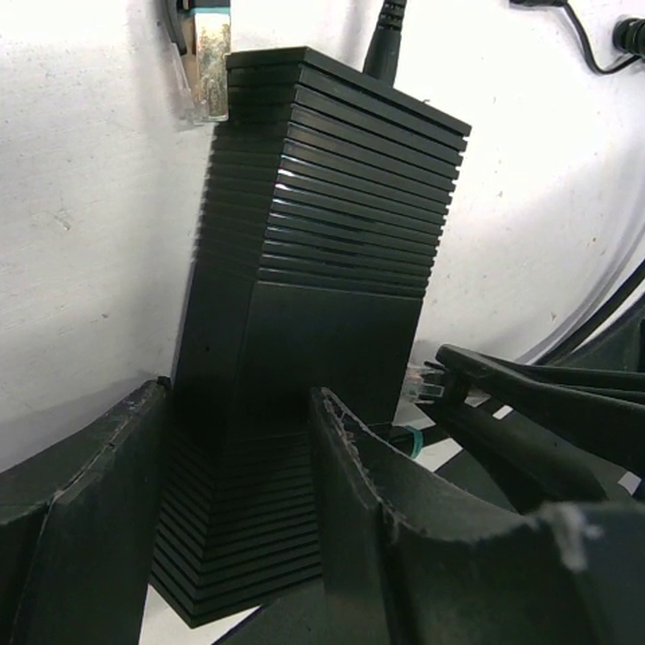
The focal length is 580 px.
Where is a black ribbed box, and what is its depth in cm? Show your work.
Pixel: (337, 153)
Edges: (256, 604), (353, 70)
Size in pixels = √((353 - 256)² + (604 - 70)²) = 543 px
Real size ≈ 14.0 cm
Distance = focal length · real size / size in pixels = 580 · 14.0 / 543 = 15.0 cm
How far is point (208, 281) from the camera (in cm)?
14.4
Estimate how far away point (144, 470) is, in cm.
11.9
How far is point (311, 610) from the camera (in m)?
0.225
